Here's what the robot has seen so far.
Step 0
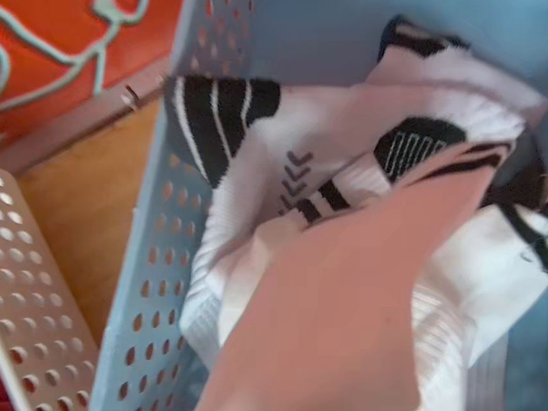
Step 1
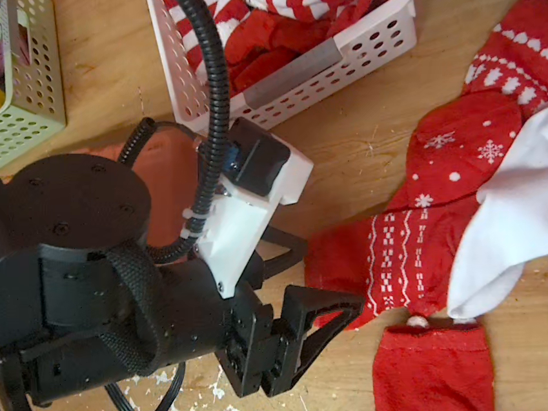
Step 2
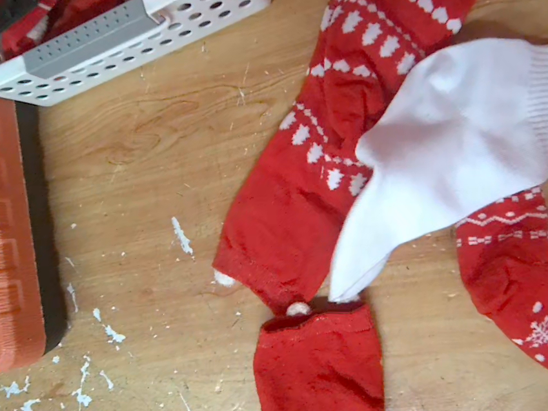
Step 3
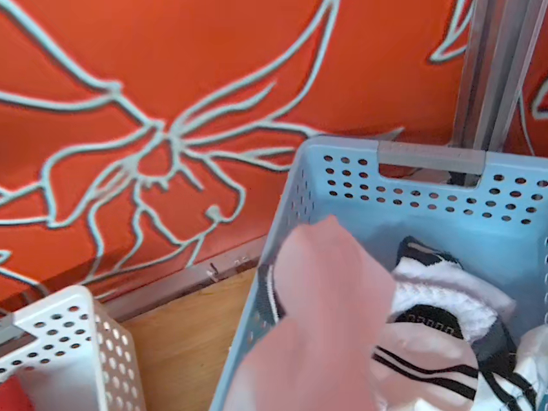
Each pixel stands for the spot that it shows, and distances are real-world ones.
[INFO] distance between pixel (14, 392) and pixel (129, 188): 18.2 cm
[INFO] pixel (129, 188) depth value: 35.8 cm
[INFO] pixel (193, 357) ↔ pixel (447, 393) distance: 21.7 cm
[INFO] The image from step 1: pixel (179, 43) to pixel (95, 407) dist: 36.2 cm
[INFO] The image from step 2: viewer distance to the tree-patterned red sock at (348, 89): 26.7 cm
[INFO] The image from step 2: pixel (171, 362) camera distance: 32.0 cm
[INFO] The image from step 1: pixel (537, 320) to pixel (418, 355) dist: 8.5 cm
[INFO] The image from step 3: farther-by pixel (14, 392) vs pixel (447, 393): 10.2 cm
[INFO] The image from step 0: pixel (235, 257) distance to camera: 19.8 cm
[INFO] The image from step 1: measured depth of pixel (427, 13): 37.4 cm
